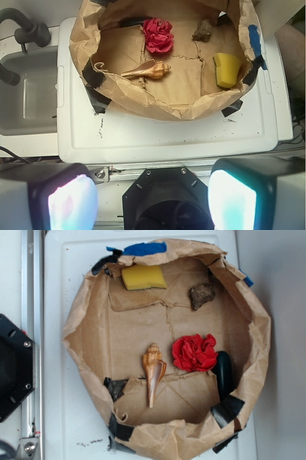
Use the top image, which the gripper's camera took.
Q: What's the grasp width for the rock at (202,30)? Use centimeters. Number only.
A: 2.7
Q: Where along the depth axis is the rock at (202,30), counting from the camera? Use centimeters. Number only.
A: 27.2
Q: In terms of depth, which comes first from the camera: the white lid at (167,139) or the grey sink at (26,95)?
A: white lid
